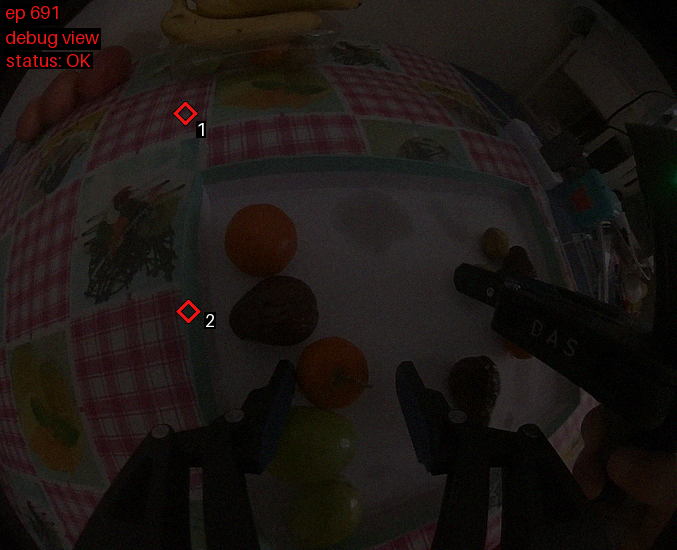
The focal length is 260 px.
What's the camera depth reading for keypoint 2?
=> 4.2 inches
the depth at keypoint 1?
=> 5.8 inches
